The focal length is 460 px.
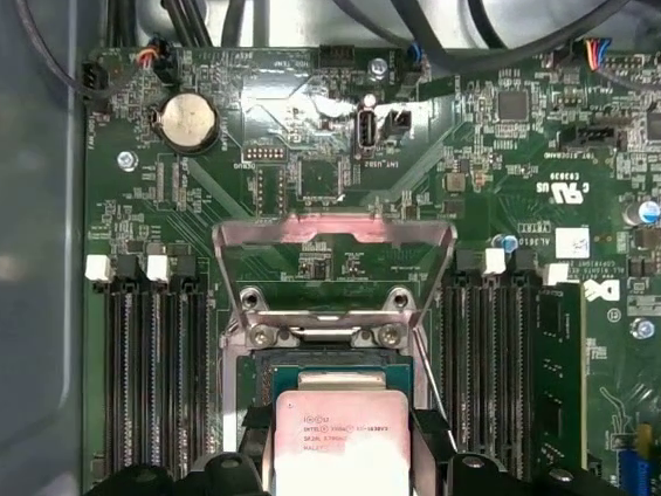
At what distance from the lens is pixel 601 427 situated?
0.179 metres

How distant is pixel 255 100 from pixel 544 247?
125 mm

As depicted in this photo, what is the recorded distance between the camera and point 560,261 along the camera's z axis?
7.09 inches

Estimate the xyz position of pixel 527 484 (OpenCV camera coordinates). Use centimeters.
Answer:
(4.5, 5.4, 10.6)

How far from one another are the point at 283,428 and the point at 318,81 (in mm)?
126

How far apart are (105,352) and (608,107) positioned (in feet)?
0.705

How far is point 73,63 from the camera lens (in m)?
0.166

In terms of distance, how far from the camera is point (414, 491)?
0.135 metres

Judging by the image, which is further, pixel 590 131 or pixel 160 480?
pixel 590 131

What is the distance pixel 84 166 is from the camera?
173 millimetres

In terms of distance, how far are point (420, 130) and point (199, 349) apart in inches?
4.66

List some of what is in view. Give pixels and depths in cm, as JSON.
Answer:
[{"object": "cpu", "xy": [339, 453], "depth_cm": 14.3}, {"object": "raised metal load plate", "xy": [335, 253], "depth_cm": 17.6}]

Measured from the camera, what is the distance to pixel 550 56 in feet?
0.598

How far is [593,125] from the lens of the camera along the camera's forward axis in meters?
0.180

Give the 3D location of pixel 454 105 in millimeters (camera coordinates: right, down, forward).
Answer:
(48, -55, 180)

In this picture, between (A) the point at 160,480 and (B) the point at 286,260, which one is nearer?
(A) the point at 160,480

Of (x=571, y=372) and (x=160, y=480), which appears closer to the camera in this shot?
(x=160, y=480)

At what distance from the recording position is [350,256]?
0.177m
